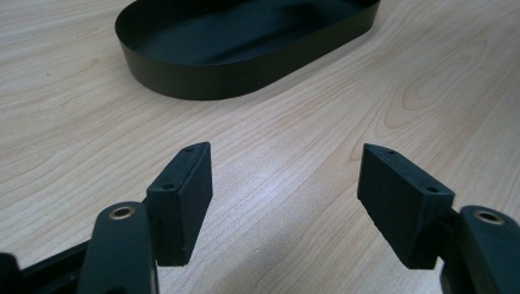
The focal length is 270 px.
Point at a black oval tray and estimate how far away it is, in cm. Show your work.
Position in the image: (210, 49)
Opposite edges: (123, 50), (332, 50)
Apparent size = 332 − 123 = 209 px
Actual size ≈ 18.3 cm
Distance from the camera = focal length × actual size / apparent size = 270 × 18.3 / 209 = 23.6 cm
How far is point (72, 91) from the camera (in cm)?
20.7
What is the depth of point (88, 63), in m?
0.233
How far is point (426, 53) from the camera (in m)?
0.263
